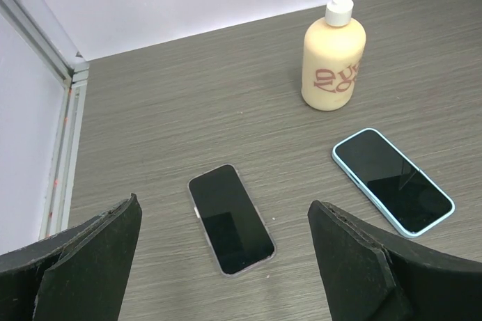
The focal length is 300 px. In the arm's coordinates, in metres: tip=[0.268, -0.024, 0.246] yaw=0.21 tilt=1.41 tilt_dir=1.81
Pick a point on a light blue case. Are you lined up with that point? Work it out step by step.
Light blue case: at (364, 188)
Going straight down, the gripper lands at: (260, 287)
Error right in the image ≈ 0.139 m
Error up in the image ≈ 0.115 m
Image right, in the arm's axes = (cos(yaw), sin(yaw)) = (cos(0.21), sin(0.21)) = (0.978, 0.208)
Image up, in the arm's axes = (-sin(yaw), cos(yaw)) = (-0.208, 0.978)
Move = error right × image right + error up × image up = 0.139 × (0.978, 0.208) + 0.115 × (-0.208, 0.978) = (0.112, 0.141) m
Target = tip + move = (0.268, -0.024) + (0.112, 0.141) = (0.380, 0.117) m
Distance to move = √(0.112² + 0.141²) = 0.180 m
Lined up (within 0.02 m)? 0.180 ≥ 0.02, so no
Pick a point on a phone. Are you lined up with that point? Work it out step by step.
Phone: at (411, 202)
Going straight down, the gripper lands at: (260, 287)
Error right in the image ≈ 0.191 m
Error up in the image ≈ 0.091 m
Image right, in the arm's axes = (cos(yaw), sin(yaw)) = (cos(0.21), sin(0.21)) = (0.978, 0.208)
Image up, in the arm's axes = (-sin(yaw), cos(yaw)) = (-0.208, 0.978)
Move = error right × image right + error up × image up = 0.191 × (0.978, 0.208) + 0.091 × (-0.208, 0.978) = (0.168, 0.129) m
Target = tip + move = (0.268, -0.024) + (0.168, 0.129) = (0.436, 0.105) m
Distance to move = √(0.168² + 0.129²) = 0.212 m
Lined up (within 0.02 m)? 0.212 ≥ 0.02, so no
